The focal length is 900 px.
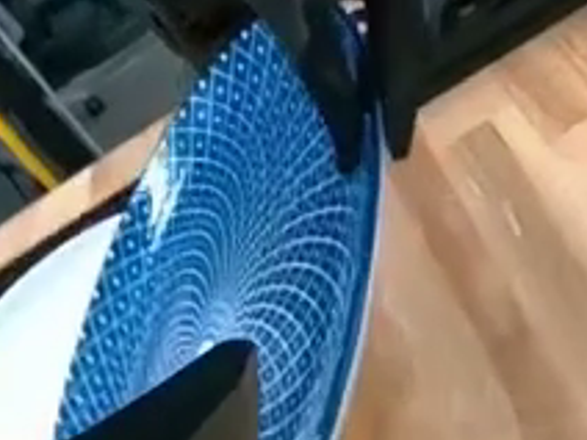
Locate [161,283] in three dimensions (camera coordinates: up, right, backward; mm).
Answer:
(-21, -43, -299)

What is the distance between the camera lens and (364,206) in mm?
208

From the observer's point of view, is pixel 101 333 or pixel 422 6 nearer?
pixel 422 6

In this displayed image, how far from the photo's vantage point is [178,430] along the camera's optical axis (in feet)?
0.27

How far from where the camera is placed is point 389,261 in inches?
15.69

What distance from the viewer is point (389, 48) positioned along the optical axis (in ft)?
0.64

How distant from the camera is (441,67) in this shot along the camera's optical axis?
1.559ft

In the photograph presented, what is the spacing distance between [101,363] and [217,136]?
87 mm

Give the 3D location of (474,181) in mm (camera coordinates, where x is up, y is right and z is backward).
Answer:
(18, 83, -405)

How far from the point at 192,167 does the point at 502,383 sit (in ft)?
0.43

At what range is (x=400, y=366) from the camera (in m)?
0.35

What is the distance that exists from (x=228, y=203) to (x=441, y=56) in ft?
0.77

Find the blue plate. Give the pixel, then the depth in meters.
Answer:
(256, 253), 0.264 meters

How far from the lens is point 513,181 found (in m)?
0.39

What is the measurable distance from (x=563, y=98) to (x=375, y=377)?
16.4 centimetres

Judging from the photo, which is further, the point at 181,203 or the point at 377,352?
the point at 377,352

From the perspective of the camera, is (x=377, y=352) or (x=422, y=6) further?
(x=377, y=352)

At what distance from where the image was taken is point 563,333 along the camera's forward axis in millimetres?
311
